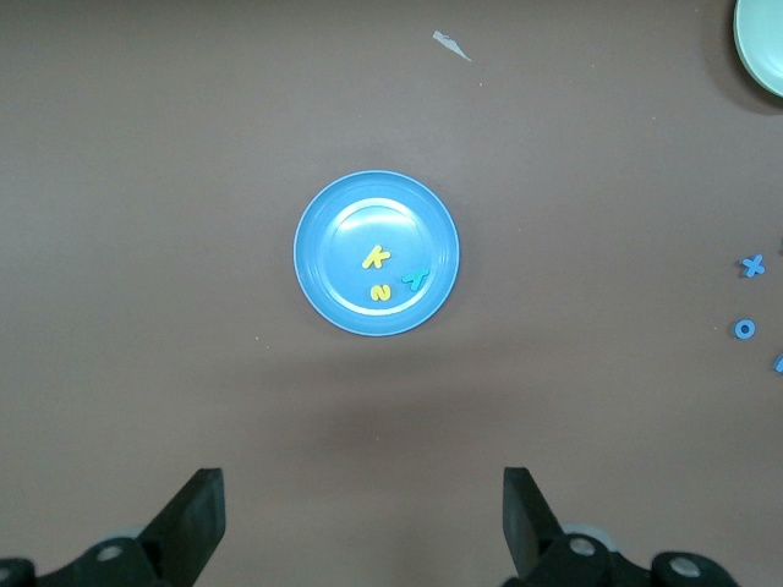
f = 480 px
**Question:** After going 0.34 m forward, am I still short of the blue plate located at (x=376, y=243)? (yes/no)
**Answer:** Yes.

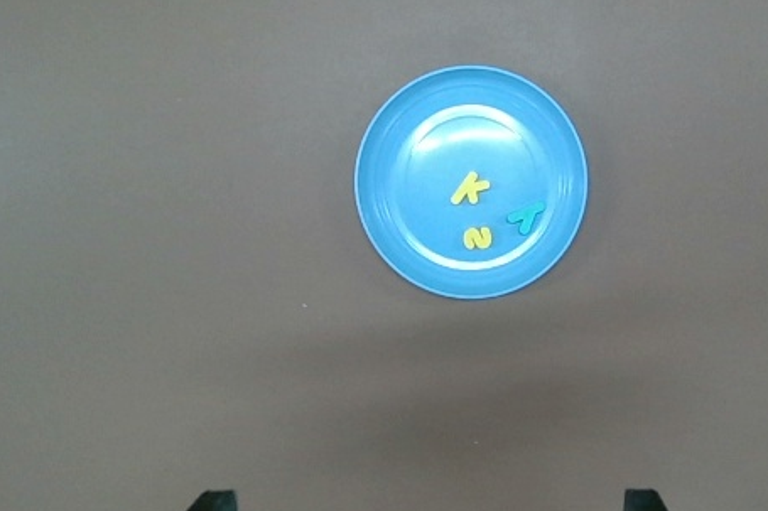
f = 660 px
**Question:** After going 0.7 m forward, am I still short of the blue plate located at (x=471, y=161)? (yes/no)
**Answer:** No.

